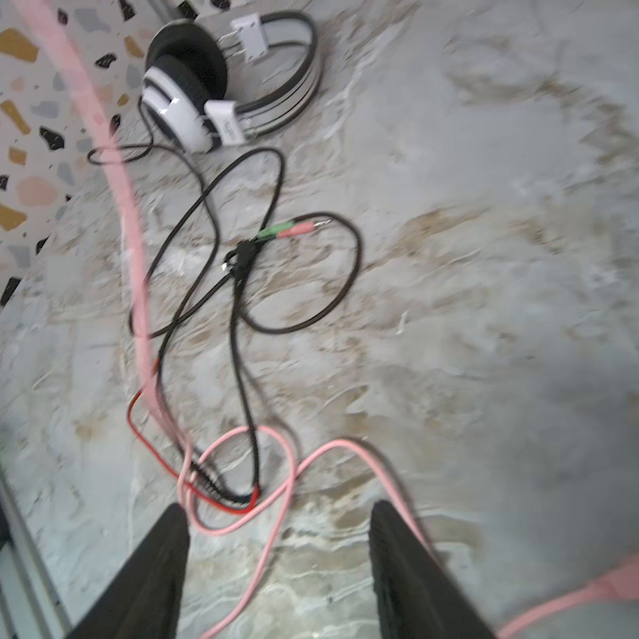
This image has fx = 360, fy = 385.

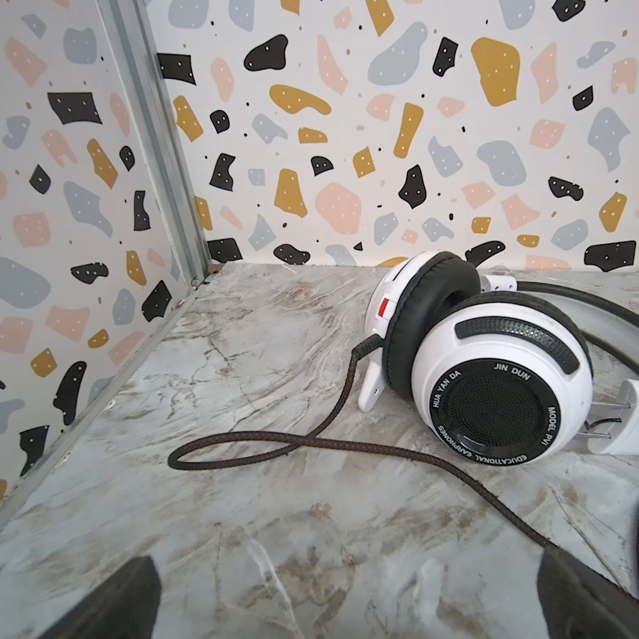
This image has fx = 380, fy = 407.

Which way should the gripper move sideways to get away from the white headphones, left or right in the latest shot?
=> left
